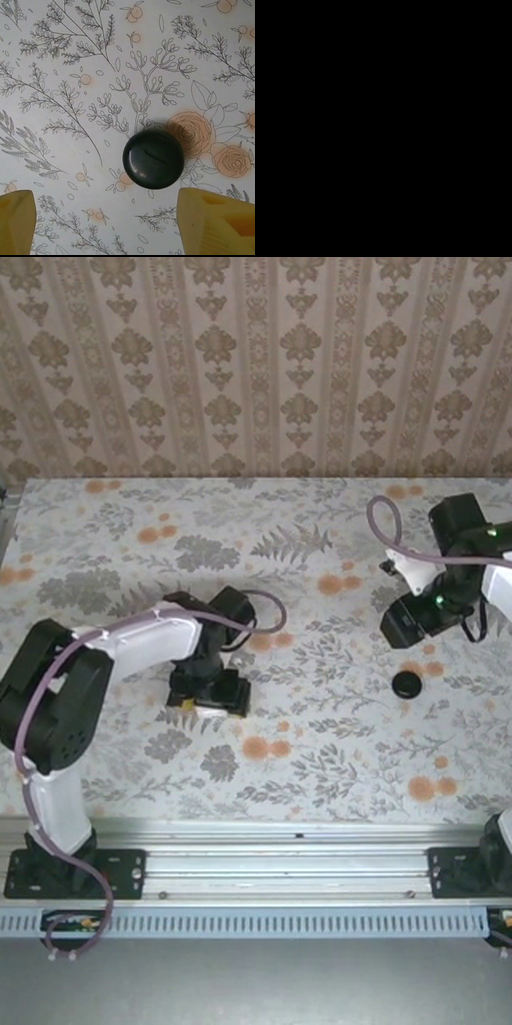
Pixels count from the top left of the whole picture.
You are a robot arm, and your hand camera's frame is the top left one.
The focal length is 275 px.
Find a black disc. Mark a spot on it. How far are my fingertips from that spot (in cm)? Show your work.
Where the fingertips would meet: at (106, 201), depth ≈ 9.3 cm
Black disc: at (153, 159), depth ≈ 21.4 cm
Ahead = object depth − fingertip depth = 21.4 − 9.3 = 12.1 cm
Right of the fingertips ≈ 3.9 cm
Down from the fingertips ≈ 1.3 cm
Distance = √(ahead² + right² + down²) = √(12.1² + 3.9² + 1.3²) = 12.8 cm
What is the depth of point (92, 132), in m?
0.242
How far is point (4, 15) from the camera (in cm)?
24.5
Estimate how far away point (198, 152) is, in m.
0.224
